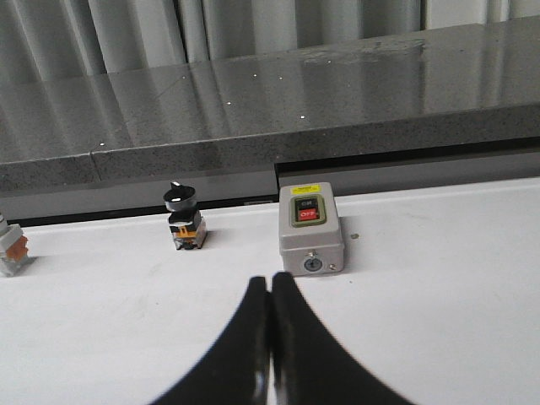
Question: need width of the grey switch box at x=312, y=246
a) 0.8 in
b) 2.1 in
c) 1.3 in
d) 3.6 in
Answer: b

